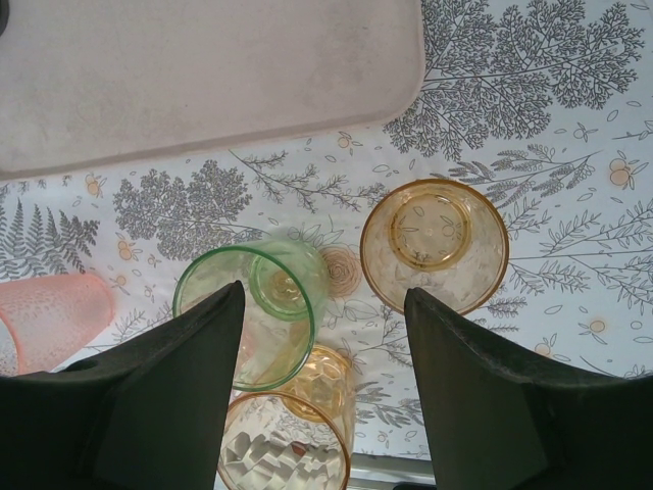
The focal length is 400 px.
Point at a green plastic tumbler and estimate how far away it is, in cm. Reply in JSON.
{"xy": [291, 296], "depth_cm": 30.8}
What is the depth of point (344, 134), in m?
0.277
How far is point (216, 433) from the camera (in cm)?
11.6
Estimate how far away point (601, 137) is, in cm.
24.4
